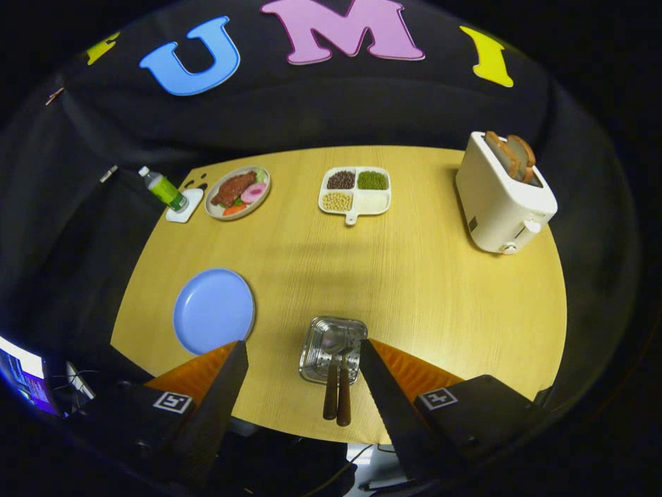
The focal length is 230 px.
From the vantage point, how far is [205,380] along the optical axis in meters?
0.080

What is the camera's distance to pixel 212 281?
446mm

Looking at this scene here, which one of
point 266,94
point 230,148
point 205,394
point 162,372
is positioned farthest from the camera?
point 230,148

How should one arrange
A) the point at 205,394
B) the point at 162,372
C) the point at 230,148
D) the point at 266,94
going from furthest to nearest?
1. the point at 230,148
2. the point at 266,94
3. the point at 162,372
4. the point at 205,394

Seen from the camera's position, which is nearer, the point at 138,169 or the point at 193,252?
the point at 193,252

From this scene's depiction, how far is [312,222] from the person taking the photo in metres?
0.495

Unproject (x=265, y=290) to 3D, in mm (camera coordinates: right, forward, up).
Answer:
(-125, 424, -92)

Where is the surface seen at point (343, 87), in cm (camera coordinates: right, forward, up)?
(5.0, 46.4, 48.6)

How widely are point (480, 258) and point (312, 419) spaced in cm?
43.2

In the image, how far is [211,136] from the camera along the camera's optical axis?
63.5cm

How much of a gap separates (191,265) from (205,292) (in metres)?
0.118

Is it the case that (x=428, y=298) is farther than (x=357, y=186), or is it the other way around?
(x=357, y=186)

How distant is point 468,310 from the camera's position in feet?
1.061

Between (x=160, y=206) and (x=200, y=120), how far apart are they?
0.610 metres

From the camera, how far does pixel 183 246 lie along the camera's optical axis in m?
0.543

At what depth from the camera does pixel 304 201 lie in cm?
53.7

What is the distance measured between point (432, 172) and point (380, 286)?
0.360 meters

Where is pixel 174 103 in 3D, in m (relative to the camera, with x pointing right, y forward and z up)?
(-0.482, 0.470, 0.559)

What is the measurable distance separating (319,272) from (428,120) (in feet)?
1.881

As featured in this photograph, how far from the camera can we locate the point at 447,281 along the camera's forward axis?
360mm

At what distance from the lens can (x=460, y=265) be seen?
37.0 centimetres

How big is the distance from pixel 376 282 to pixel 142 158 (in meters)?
1.068

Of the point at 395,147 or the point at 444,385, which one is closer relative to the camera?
the point at 444,385
